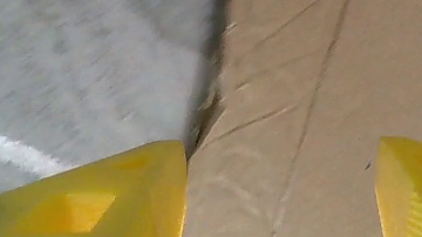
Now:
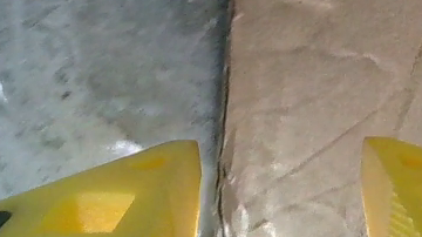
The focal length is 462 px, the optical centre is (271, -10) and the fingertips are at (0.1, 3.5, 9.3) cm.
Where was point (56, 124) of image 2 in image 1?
[108, 15]
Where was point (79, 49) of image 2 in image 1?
out of view
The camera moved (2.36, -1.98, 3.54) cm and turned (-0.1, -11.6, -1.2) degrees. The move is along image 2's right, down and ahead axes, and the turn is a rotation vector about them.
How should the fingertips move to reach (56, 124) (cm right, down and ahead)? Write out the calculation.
In image 1: (108, 15)
Lens distortion: small
Without the rotation = (108, 15) rotated by (0.1, 11.6, 1.2) degrees = (207, 11)
Shift in x = 207 - 56 = 151 px
Pixels from centre = 207 - 271 = -64 px
Depth = (focal length × move right - pixels from centre × move ahead) / shift = (462 × 2.36 - (-64) × 3.54) / 151 = (1090.32 - (-226.56)) / 151 = 1316.88 / 151 = 8.7 cm
Right of the camera = (x - centre x) × depth / focal length = (56 - 271) × 8.7 / 462 = -4.0 cm
Down from the camera = (y - centre y) × depth / focal length = (124 - (-10)) × 8.7 / 462 = 2.5 cm
From the fingertips = (right, down, depth) - fingertips = (-4.0, 2.5, 8.7) - (0.1, 3.5, 9.3) = (-4.1, -1.0, -0.6) cm
Would the fingertips close on that exact spot? maybe
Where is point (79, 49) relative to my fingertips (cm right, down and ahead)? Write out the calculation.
In image 1: out of view, so can't triangulate
Depth by eye ≈ 8.1 cm
Right of the camera = (x - centre x) × depth / focal length = (79 - 271) × 8.1 / 462 = -3.4 cm
Down from the camera = (y - centre y) × depth / focal length = (49 - (-10)) × 8.1 / 462 = 1.0 cm
From the fingertips = (right, down, depth) - fingertips = (-3.4, 1.0, 8.1) - (0.1, 3.5, 9.3) = (-3.5, -2.5, -1.2) cm
Would the fingertips close on that exact spot? no
